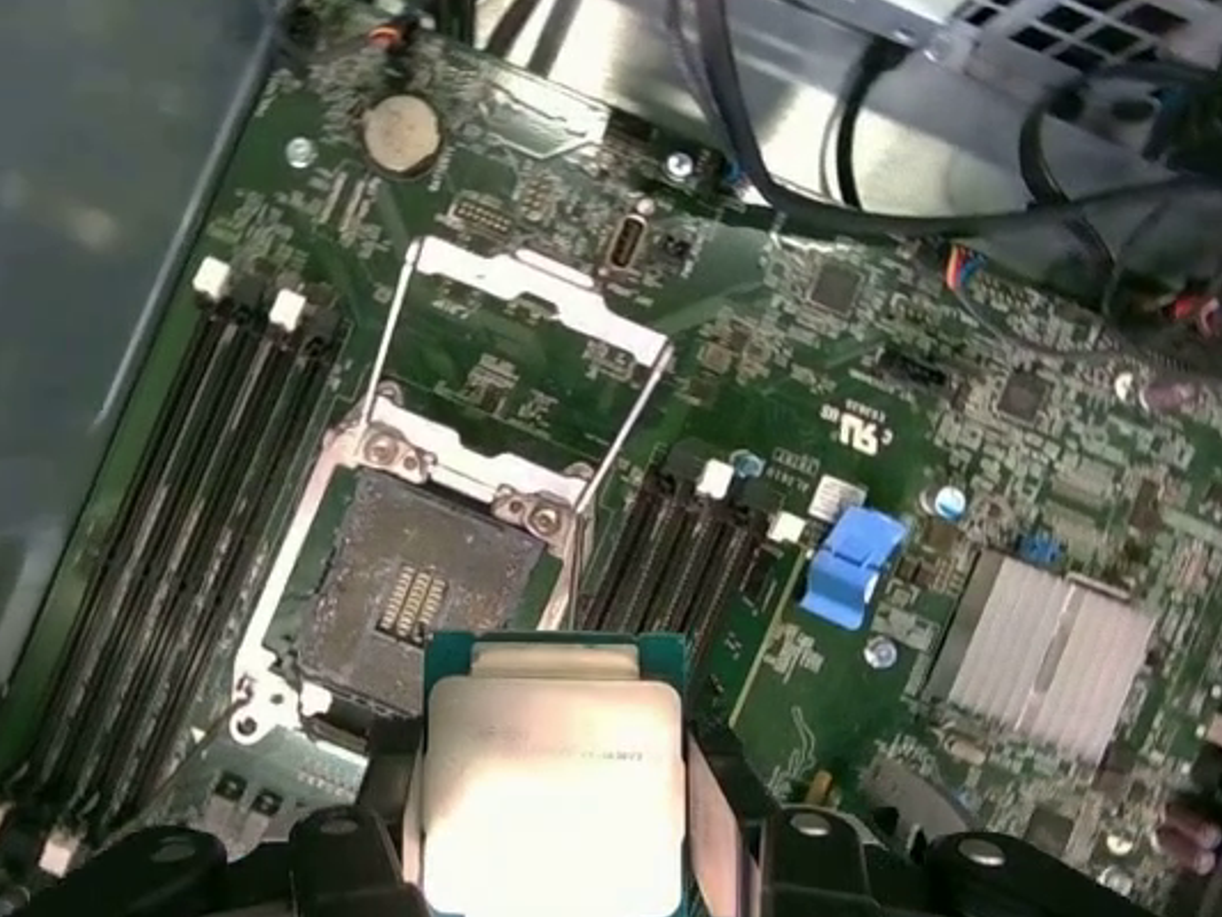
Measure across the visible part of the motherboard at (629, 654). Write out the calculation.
Real span ≈ 30.4 cm
Endpoints: (114, 442), (1169, 877)
Apparent span = √((1169 - 114)² + (877 - 442)²) = 1141 px
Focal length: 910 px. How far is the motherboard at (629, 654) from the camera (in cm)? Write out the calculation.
Distance = focal length × real span / apparent span = 910 × 30.4 / 1141 = 24.2 cm
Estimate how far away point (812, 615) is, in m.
0.24
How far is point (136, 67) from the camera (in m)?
0.18
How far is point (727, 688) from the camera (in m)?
0.24
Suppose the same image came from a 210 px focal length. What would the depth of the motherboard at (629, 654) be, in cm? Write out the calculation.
Distance = focal length × real span / apparent span = 210 × 30.4 / 1141 = 5.6 cm
